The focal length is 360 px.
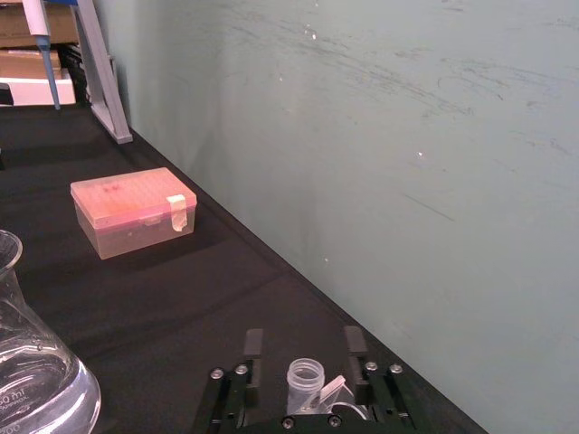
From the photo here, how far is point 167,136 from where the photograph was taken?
1352mm

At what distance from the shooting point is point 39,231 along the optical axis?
0.404 m

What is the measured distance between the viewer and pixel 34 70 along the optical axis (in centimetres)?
140.0

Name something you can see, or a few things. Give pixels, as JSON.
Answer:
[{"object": "test tube", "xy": [307, 372]}]

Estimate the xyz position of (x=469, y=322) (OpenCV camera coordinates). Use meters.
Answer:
(0.343, 0.197, 0.668)

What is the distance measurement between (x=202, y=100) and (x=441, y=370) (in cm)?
97.6

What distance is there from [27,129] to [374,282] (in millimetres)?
741

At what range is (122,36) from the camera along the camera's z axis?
4.568 feet

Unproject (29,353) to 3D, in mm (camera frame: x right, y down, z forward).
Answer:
(-143, 75, 194)

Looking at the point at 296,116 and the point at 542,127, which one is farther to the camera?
the point at 296,116

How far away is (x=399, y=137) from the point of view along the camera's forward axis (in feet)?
2.188

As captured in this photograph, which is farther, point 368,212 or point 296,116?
point 296,116

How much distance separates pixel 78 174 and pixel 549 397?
839mm

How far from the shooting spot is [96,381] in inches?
10.44

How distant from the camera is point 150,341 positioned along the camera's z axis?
31.6cm

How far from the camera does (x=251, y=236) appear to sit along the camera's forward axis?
466mm

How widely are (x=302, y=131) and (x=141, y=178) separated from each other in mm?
485

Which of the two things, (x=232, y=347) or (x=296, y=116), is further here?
(x=296, y=116)
